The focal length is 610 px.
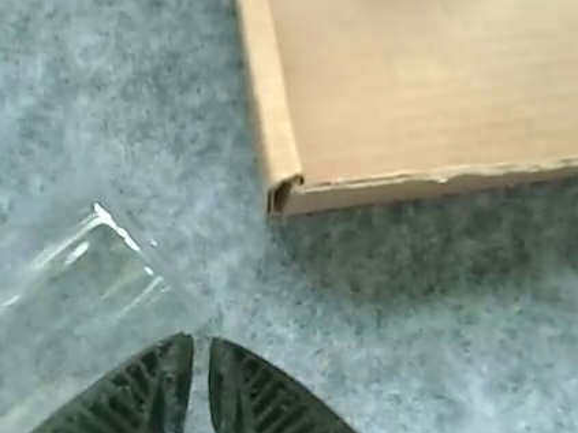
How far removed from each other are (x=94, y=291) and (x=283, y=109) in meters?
0.069

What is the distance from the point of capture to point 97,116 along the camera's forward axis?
0.149m

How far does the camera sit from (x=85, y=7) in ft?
0.499

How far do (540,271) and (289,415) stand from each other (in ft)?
0.261

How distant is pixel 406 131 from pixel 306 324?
0.052 m

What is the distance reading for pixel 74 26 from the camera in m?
0.151

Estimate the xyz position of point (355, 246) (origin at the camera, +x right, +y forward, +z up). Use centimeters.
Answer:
(1.6, 14.9, -0.7)

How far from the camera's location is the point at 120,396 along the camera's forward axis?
10.3 cm

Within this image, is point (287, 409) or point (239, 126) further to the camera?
point (239, 126)

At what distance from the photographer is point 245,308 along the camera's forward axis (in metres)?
0.146

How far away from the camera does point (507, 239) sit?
152mm

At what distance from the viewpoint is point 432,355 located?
0.148 metres

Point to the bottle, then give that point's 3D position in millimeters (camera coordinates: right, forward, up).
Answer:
(12, 348), at (-66, 142, -32)

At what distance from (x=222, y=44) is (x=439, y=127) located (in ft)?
0.186

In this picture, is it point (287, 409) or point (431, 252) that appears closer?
point (287, 409)

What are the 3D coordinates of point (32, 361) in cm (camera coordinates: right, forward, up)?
(-6.1, 14.2, -3.5)

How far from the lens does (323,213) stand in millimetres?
150
